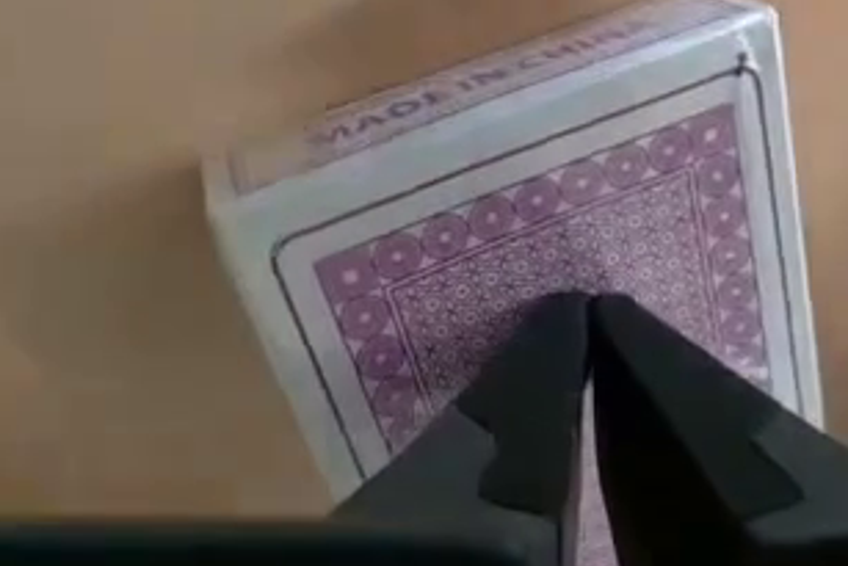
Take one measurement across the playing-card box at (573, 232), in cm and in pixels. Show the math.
True size ≈ 6.3 cm
Endpoints: (238, 285), (797, 198)
Apparent size = √((797 - 238)² + (285 - 198)²) = 566 px
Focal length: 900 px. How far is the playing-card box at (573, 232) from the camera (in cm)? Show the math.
Distance from the camera = focal length × true size / apparent size = 900 × 6.3 / 566 = 10.0 cm
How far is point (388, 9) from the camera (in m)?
0.10
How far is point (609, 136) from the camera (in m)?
0.09
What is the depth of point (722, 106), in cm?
9.7
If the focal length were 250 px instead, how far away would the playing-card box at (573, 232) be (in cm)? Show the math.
Distance from the camera = focal length × true size / apparent size = 250 × 6.3 / 566 = 2.8 cm
